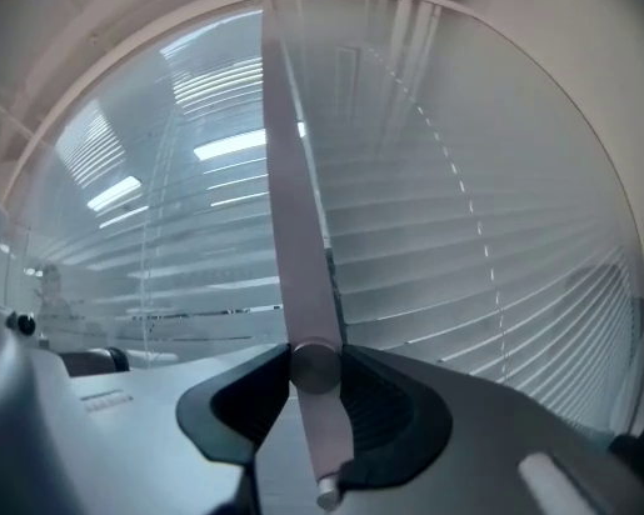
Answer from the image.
### What's the straight distance from the long pinkish wand at [293, 225] over to the point at [290, 283]?
3.7 cm

### What's the straight distance from the point at [415, 326] over to the slats at [478, 273]?
8.2 cm

### What's the straight distance from the point at [472, 273] over to the point at [389, 131]?
16.9 cm

### What's the straight distance from the point at [164, 403] over to the point at [151, 224]?
19.3 cm

### Say the depth of the slats at [478, 273].
14.9 cm

### Looking at this photo, is the point at [415, 326] or the long pinkish wand at [293, 225] farther from where the picture was taken?
the point at [415, 326]

### Depth to the point at [164, 403], please.
12.6 cm

